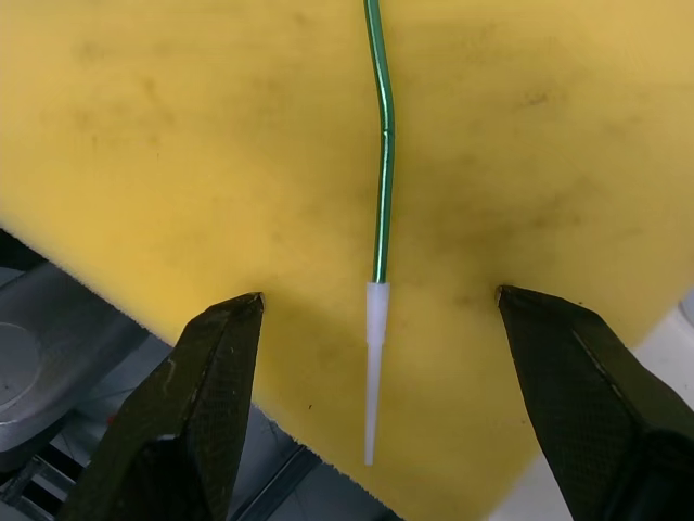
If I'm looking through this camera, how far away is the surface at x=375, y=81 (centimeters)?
Roughly 9.8 centimetres from the viewpoint.
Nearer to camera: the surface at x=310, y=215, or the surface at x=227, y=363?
Closer: the surface at x=227, y=363
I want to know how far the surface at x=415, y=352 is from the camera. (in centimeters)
Maybe 10.5 centimetres.
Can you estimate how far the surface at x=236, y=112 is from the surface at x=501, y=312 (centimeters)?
About 7.9 centimetres.
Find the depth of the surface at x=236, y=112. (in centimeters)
The depth is 10.1 centimetres.
